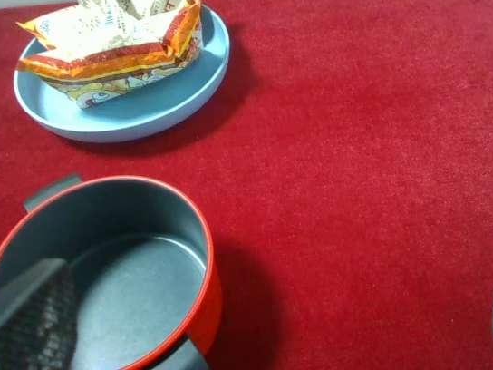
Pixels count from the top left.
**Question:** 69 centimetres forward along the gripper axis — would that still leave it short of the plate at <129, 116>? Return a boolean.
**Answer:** false

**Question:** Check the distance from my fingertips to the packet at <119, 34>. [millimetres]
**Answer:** 410 millimetres, roughly.

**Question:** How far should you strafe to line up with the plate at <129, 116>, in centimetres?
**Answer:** It's 12.2 centimetres left.

